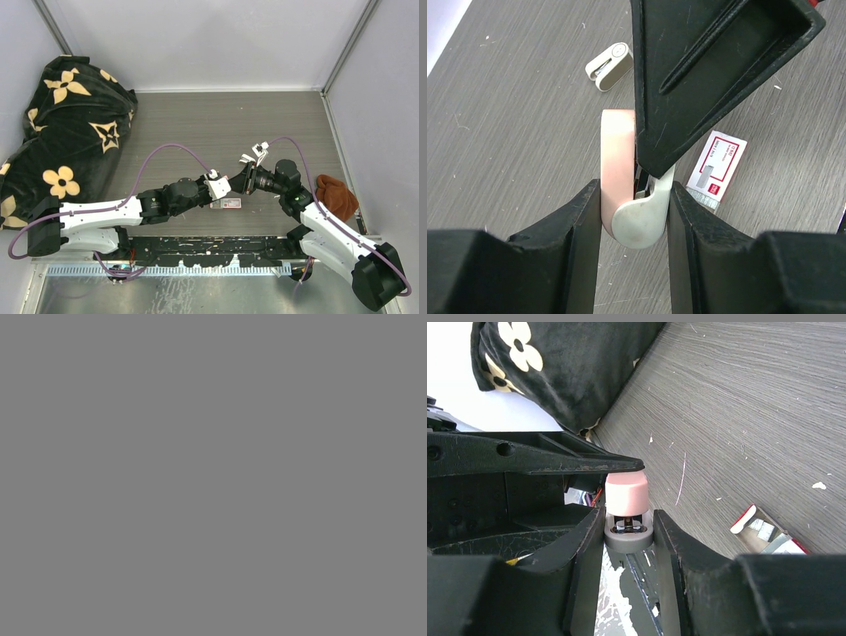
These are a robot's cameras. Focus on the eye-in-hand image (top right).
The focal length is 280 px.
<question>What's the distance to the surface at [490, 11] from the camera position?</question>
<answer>52.2 centimeters</answer>
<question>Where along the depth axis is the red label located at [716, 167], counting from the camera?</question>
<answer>28.8 centimeters</answer>
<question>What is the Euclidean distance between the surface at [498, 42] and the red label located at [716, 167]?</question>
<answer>44.3 centimeters</answer>
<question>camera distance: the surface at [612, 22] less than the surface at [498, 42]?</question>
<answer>Yes</answer>
